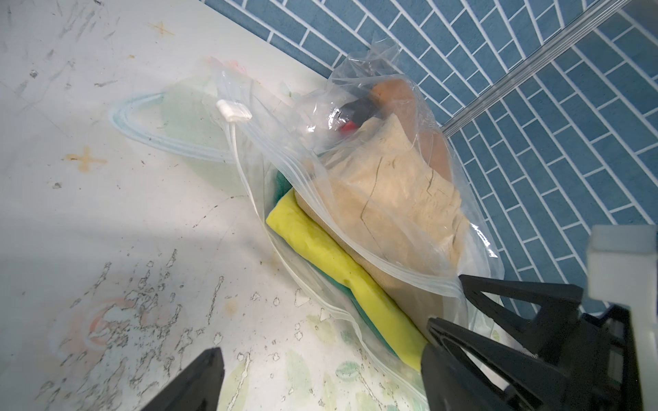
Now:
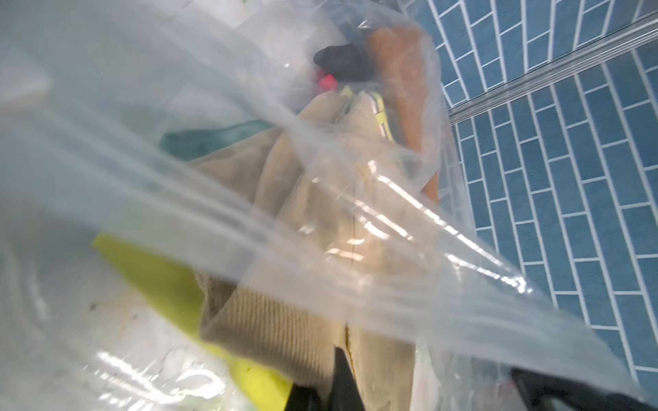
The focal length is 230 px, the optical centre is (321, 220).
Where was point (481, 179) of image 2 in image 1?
[497, 166]
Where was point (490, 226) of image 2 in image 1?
[519, 204]
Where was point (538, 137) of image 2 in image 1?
[536, 118]
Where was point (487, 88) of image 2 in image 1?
[478, 94]
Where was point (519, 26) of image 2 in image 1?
[485, 44]
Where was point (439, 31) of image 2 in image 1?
[422, 68]
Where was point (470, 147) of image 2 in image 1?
[478, 143]
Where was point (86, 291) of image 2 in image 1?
[258, 252]
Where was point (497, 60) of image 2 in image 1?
[477, 71]
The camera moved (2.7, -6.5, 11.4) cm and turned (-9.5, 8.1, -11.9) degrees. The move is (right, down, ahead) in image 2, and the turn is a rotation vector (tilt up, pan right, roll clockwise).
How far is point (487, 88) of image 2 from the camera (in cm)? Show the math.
In image 1: (478, 94)
Lens distortion: small, but non-square pixels can throw off triangulation
Depth by eye ≈ 62.0 cm
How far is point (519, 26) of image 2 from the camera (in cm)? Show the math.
In image 1: (485, 44)
Lens distortion: small, but non-square pixels can throw off triangulation
Depth by eye ≈ 46.1 cm
